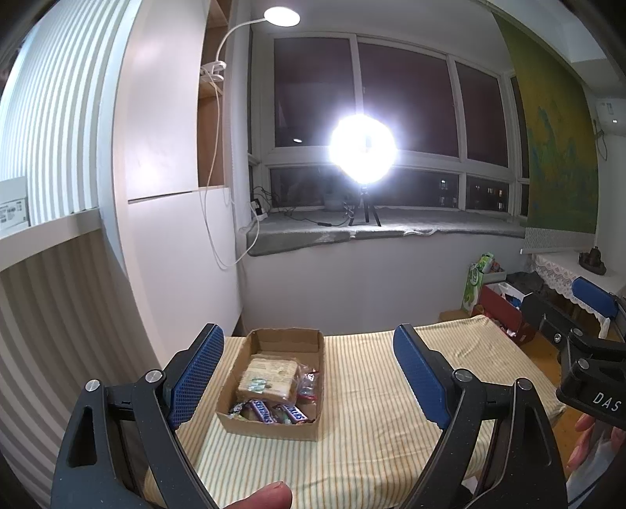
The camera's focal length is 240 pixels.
For this image, is the worktop at pixel column 351, row 392 less than 300 millimeters away from the camera? Write 1 for yes and 0 for no.
=> 0
Which is at a greater distance from the camera, the surface at column 470, row 384 or the wrapped sandwich pack at pixel column 268, row 378?
=> The wrapped sandwich pack at pixel column 268, row 378.
Distance of the open cardboard box at pixel column 274, row 427 from the lens?
=> 285 millimeters.
Quick one: depth of the surface at column 136, row 144?
=> 294 millimeters.
How far back from the lens is the surface at column 123, row 350?
=> 330 millimeters.
Guess how far the surface at column 249, row 379 is from the lens.
=> 382 millimeters.
Hey, which is nearer the camera, the surface at column 330, row 183 or the surface at column 165, row 201?
=> The surface at column 165, row 201.
